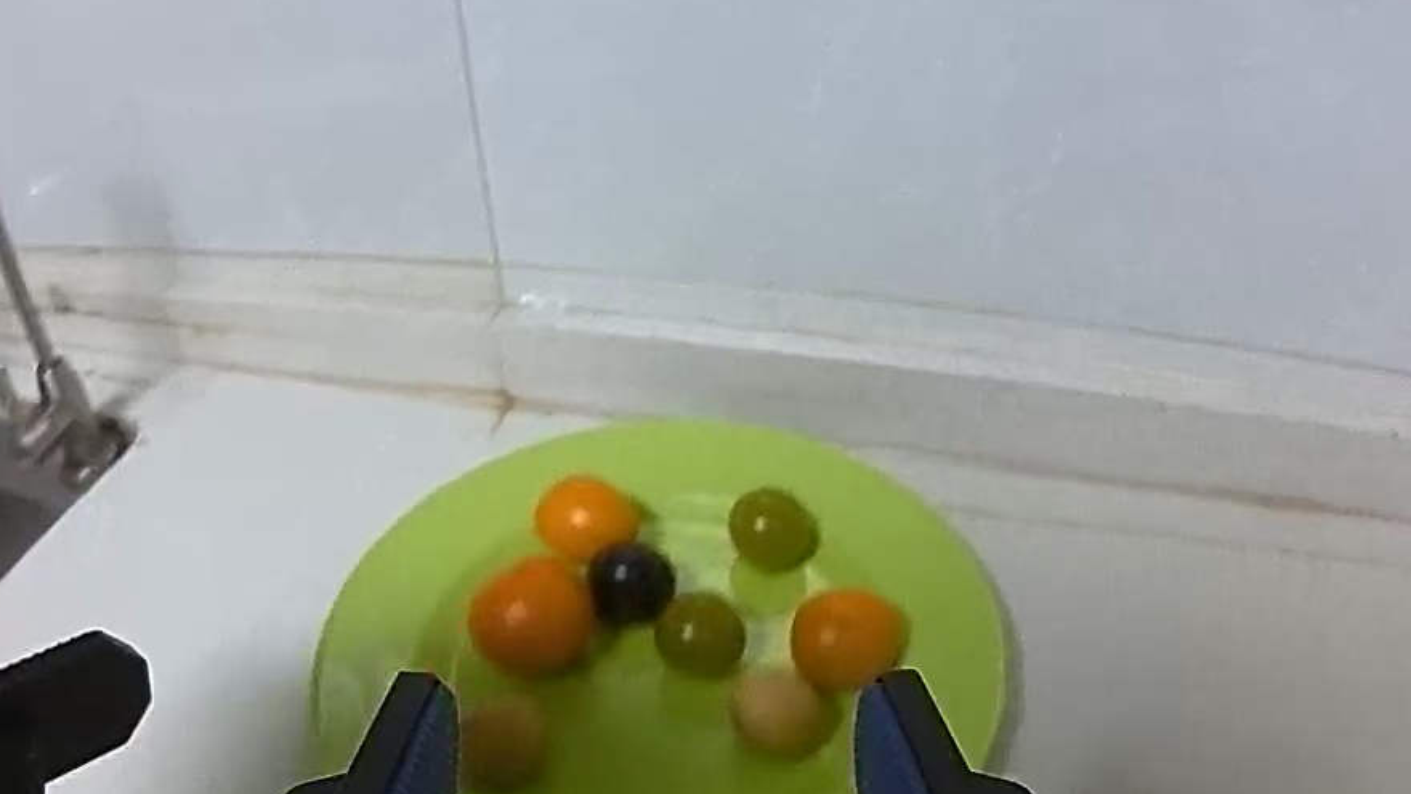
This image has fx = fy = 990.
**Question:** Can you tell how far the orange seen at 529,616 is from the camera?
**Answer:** approx. 11 in

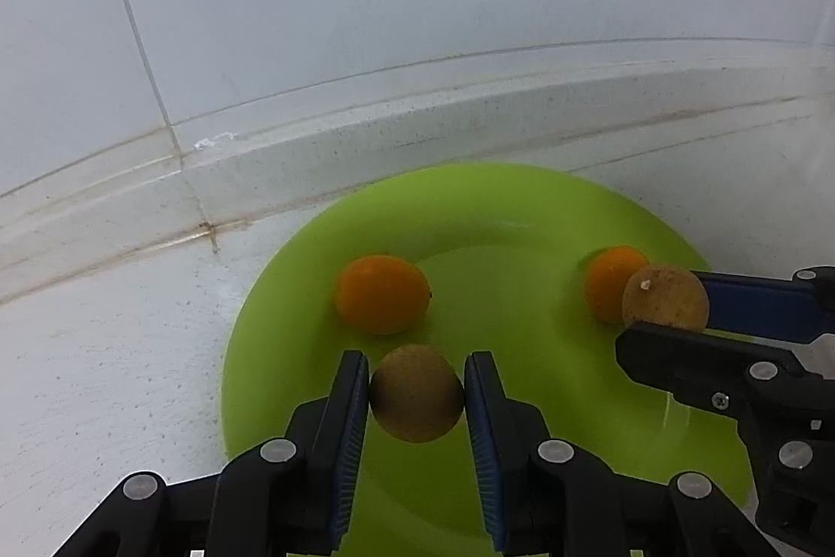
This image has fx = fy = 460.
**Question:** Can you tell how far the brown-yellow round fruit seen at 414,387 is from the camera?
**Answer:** approx. 4 in

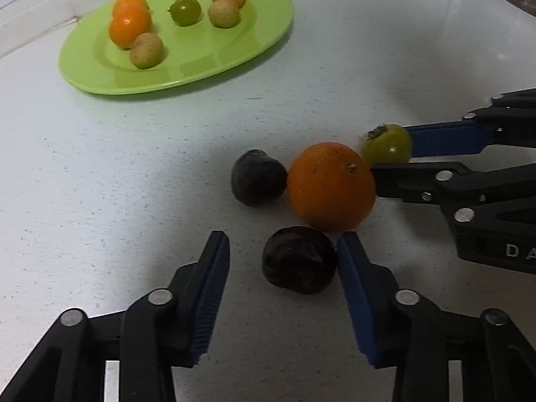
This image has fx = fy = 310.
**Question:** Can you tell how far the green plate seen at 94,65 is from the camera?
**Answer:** approx. 8 in

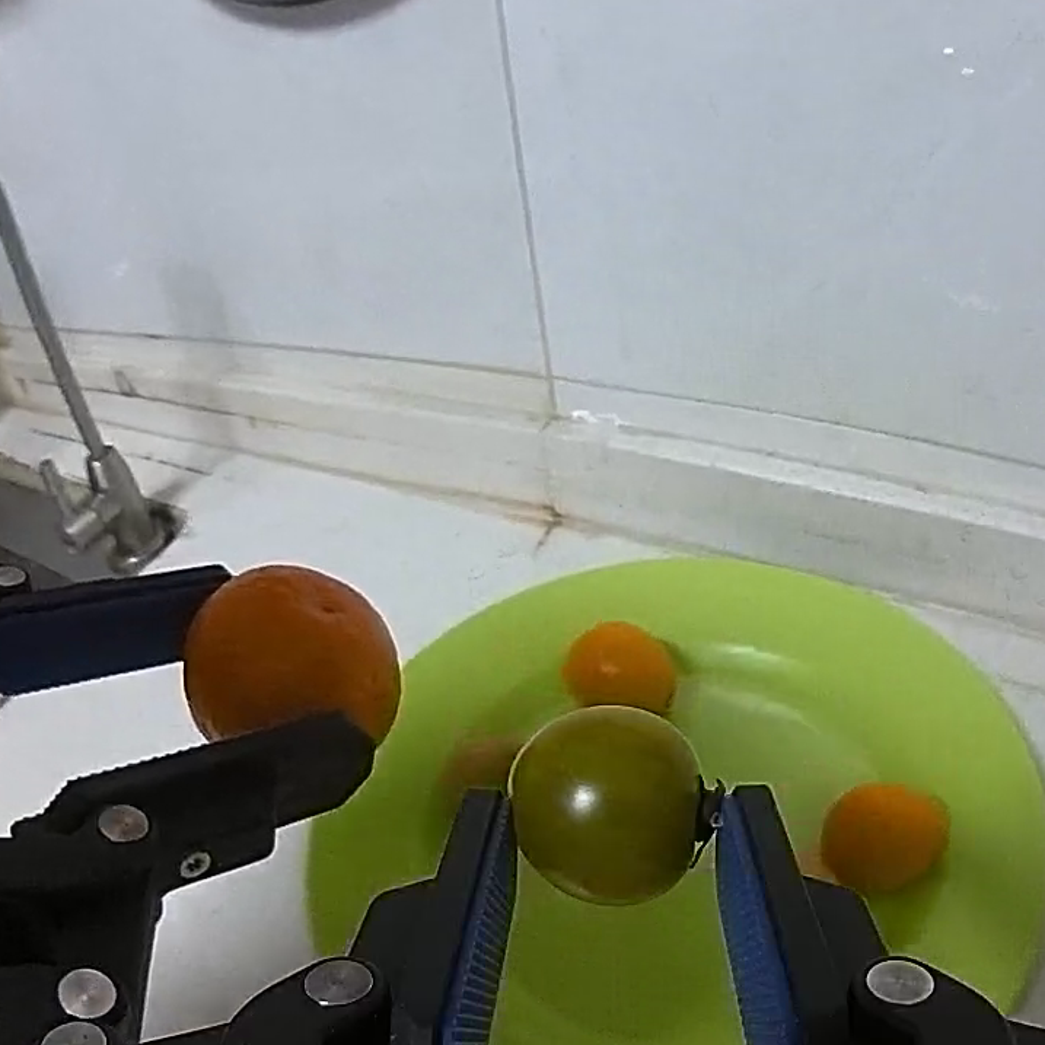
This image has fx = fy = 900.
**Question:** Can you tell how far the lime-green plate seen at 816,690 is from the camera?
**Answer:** approx. 11 in

